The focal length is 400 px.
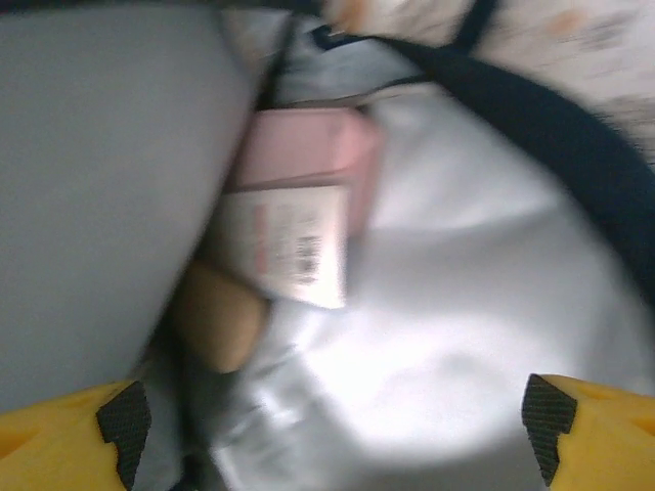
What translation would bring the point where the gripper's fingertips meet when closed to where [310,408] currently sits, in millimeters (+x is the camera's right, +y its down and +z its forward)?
(-16, 85, 200)

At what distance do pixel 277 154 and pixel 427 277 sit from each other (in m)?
0.14

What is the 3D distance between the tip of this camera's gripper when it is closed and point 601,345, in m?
0.15

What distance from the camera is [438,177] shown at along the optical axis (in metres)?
0.25

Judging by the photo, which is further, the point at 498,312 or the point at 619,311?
the point at 498,312

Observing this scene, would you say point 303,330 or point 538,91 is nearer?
point 538,91

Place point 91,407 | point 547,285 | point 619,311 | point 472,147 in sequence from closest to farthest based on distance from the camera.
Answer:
point 91,407, point 619,311, point 547,285, point 472,147

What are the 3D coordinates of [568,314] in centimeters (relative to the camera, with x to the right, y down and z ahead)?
(11.6, 3.4, 19.3)

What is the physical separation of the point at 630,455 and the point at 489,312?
16.5 centimetres

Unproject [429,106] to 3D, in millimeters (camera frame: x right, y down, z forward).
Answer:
(66, -92, 266)

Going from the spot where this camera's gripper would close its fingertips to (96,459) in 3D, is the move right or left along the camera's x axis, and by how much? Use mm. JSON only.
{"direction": "left", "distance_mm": 45}

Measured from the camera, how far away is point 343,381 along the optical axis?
278 mm

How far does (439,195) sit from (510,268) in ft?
0.21

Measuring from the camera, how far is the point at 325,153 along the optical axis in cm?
26.6

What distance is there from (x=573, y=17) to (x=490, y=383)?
197 mm

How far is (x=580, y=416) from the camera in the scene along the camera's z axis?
2.90 inches

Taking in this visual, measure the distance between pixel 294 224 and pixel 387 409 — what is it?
0.14 metres

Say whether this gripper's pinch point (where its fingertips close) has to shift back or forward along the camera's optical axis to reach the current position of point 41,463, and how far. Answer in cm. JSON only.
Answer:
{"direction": "back", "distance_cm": 3.2}

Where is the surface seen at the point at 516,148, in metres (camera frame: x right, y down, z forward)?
(0.104, -0.054, 0.222)

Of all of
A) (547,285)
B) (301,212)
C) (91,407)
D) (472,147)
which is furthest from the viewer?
(301,212)

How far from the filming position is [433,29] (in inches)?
10.65

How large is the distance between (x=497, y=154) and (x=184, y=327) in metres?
0.29

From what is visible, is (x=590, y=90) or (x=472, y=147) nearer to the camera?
(x=590, y=90)

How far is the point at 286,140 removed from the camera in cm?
29.0

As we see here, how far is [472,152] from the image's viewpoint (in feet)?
0.79

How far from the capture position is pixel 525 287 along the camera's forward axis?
0.686ft

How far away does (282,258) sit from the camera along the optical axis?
11.46 inches
